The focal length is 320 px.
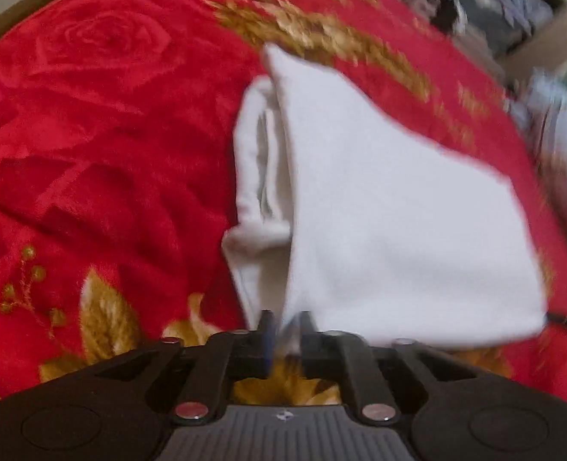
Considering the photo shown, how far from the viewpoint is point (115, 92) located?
21.7cm

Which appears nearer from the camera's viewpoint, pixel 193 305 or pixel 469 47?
pixel 193 305

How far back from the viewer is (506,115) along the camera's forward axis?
3.524 feet

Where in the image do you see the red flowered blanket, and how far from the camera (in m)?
[81, 147], 0.183 m

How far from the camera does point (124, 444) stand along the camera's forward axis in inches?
1.79

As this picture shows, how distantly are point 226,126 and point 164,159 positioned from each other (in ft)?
0.22

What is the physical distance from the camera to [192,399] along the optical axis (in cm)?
6.4

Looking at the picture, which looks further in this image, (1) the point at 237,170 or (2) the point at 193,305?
(1) the point at 237,170

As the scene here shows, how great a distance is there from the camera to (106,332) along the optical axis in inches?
5.92

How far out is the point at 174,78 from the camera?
0.25 meters

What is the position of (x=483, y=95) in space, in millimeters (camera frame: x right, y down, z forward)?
(759, -522, 966)

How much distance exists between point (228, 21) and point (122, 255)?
1.121 feet

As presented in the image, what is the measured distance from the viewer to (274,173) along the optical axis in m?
0.21

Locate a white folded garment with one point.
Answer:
(381, 211)

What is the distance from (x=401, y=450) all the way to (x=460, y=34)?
2391 mm

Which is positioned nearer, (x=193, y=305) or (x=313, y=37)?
(x=193, y=305)

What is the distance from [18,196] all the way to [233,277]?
15.3 centimetres

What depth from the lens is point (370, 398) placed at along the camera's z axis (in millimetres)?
63

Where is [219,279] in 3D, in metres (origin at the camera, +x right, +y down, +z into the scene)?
(-0.040, 0.030, 0.195)
